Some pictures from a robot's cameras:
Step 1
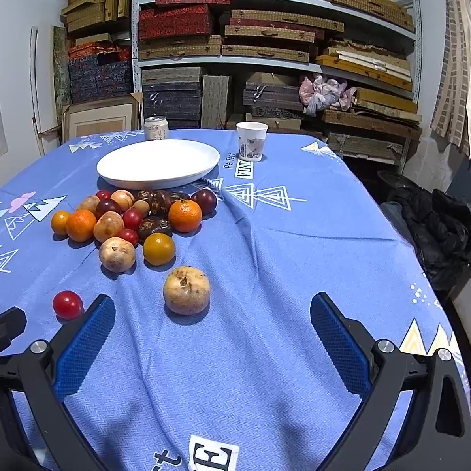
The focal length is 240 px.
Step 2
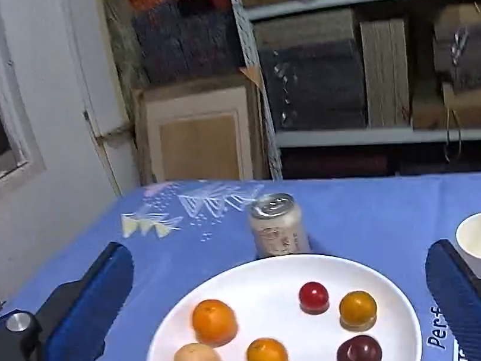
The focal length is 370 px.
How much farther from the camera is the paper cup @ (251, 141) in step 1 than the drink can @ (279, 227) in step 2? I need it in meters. 0.108 m
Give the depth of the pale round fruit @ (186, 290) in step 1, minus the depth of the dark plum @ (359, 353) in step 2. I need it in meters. -0.052 m
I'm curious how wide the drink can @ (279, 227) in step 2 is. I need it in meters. 0.061 m
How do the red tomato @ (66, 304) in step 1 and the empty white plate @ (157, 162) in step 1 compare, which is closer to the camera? The red tomato
